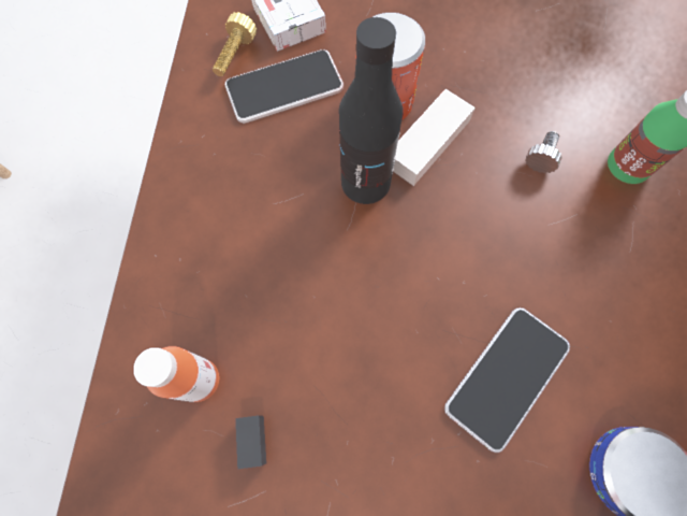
Give me the depth of point (655, 478). Answer: It's roughly 429 millimetres from the lens.
Which sits closer to the camera, the bottle seen at (176, 374) or the bolt seen at (238, 36), in this frame? Answer: The closer one is the bottle.
Which is more close to camera, point (625, 154) or point (346, 109)? Answer: Going with point (346, 109).
